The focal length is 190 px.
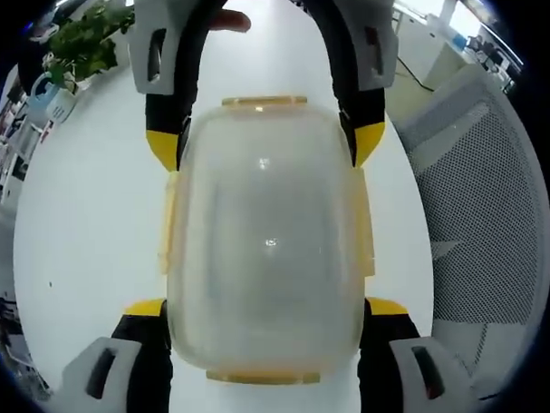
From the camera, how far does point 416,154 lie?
0.662 feet

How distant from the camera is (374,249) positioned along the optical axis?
0.536ft

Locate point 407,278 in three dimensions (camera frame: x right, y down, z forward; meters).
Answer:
(0.136, 0.072, 0.152)

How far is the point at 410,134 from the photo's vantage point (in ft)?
0.64

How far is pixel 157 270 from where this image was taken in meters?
0.16

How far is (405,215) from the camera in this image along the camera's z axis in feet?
0.57

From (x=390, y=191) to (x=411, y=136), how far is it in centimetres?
9.7

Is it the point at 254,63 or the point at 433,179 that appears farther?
the point at 254,63

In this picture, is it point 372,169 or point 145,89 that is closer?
point 145,89

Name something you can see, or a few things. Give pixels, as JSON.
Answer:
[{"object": "green plant", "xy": [88, 36]}, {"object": "white table", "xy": [88, 229]}, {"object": "clear plastic food container", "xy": [265, 236]}, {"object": "grey mesh chair", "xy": [487, 219]}]

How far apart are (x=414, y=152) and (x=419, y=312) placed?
0.660 ft

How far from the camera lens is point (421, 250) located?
16.0 centimetres

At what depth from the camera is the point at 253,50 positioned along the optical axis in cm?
27.6

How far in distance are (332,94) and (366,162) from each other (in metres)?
0.12

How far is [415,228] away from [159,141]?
24.1cm

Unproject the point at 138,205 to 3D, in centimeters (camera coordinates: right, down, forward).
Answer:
(-15.9, -0.2, 18.2)

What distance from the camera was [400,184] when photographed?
0.18 meters

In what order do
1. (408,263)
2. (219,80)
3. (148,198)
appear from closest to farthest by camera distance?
(408,263), (148,198), (219,80)
